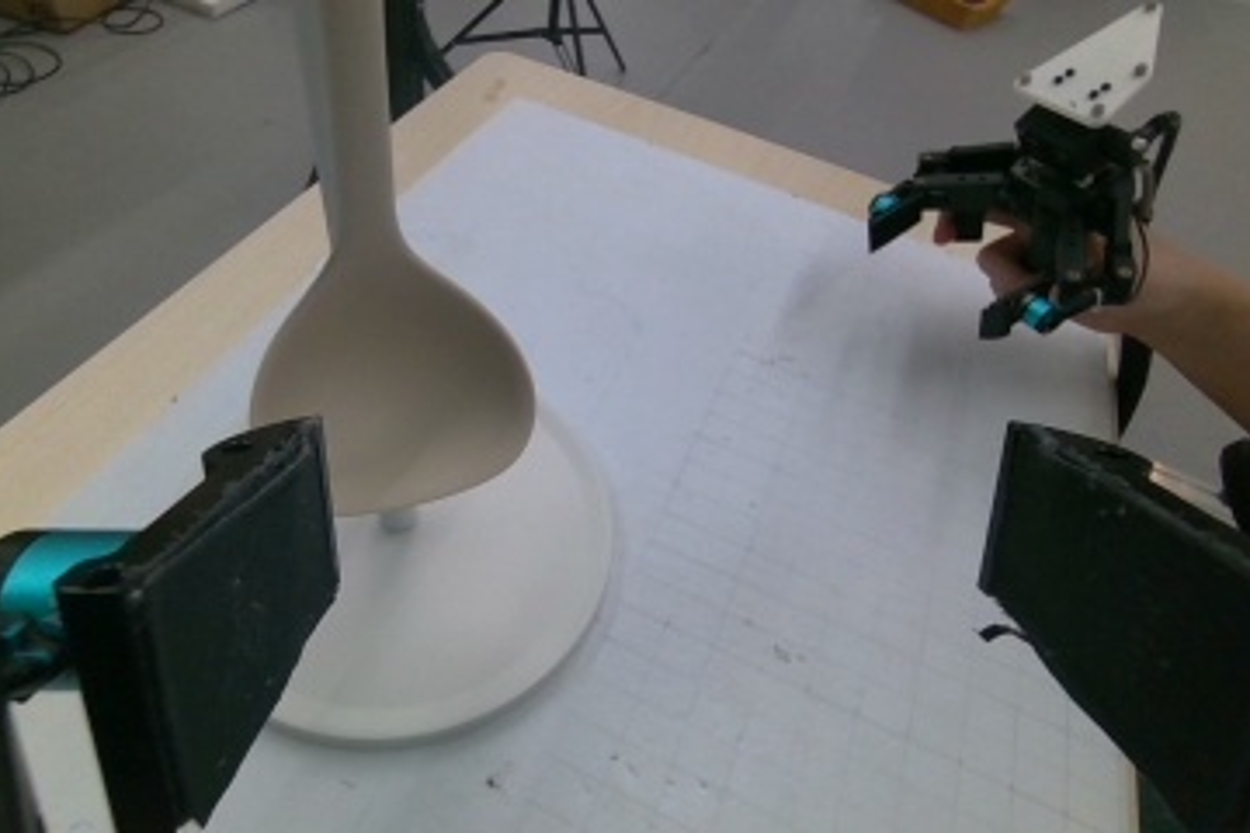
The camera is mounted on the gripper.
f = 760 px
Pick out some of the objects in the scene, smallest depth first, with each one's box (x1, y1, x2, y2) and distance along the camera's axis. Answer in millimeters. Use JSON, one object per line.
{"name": "beige plastic ladle", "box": [250, 0, 535, 517], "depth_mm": 244}
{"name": "white round stand", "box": [274, 410, 615, 743], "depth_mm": 334}
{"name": "black cable", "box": [1146, 111, 1181, 184], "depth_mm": 386}

